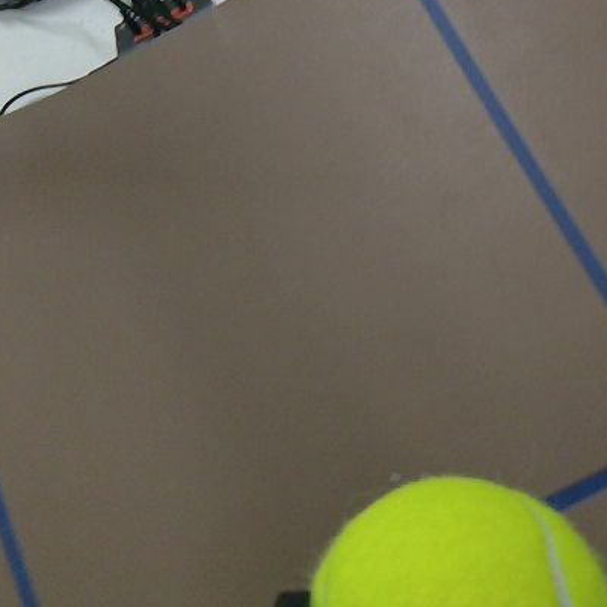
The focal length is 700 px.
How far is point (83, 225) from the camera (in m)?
0.490
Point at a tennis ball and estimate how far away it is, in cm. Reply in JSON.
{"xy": [449, 539], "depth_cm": 12.4}
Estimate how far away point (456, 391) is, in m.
0.412
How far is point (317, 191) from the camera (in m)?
0.459
